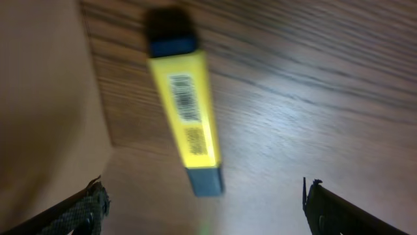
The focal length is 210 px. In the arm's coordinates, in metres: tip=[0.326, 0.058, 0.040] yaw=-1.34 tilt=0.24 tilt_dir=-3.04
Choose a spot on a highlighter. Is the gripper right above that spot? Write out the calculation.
Highlighter: pixel (186, 124)
Where the gripper would land: (209, 138)
Gap right in the picture ≈ -0.013 m
Gap up in the picture ≈ 0.010 m
Picture right, in the arm's axes = (cos(yaw), sin(yaw)) = (cos(-1.34), sin(-1.34)) = (0.229, -0.973)
Picture up, in the arm's axes = (-sin(yaw), cos(yaw)) = (0.973, 0.229)
Move = gap right × picture right + gap up × picture up = -0.013 × (0.229, -0.973) + 0.010 × (0.973, 0.229) = (0.007, 0.015) m
Target = tip + move = (0.326, 0.058) + (0.007, 0.015) = (0.333, 0.073) m
Distance to move = √(0.007² + 0.015²) = 0.017 m
Lined up (within 0.02 m)? 0.017 < 0.02, so yes
